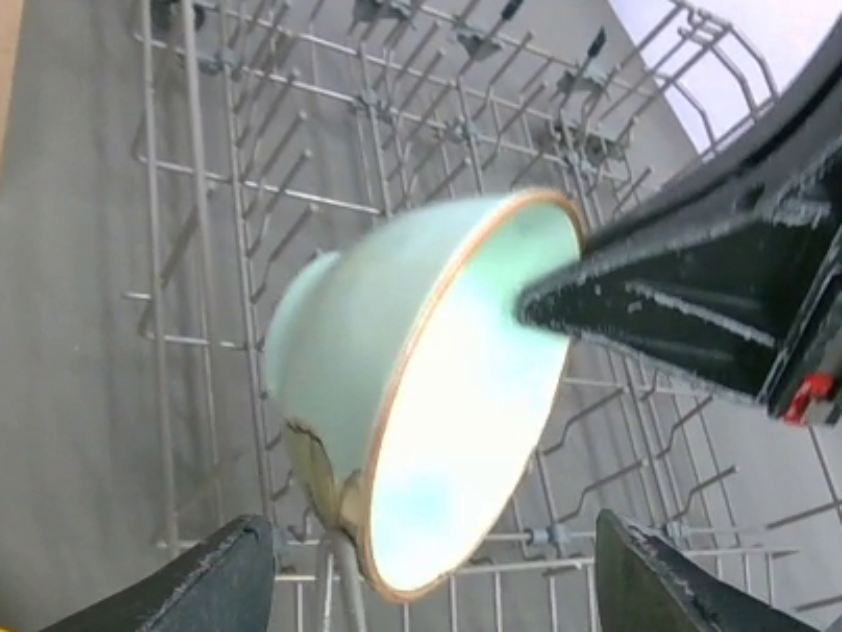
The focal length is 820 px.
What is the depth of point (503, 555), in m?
0.514
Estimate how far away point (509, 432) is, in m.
0.275
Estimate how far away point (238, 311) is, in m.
0.485
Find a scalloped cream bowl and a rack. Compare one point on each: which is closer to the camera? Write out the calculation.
Scalloped cream bowl: pixel (376, 372), depth ≈ 18.1 cm
Rack: pixel (342, 101), depth ≈ 58.7 cm
Depths: 18.1 < 58.7
Closer: scalloped cream bowl
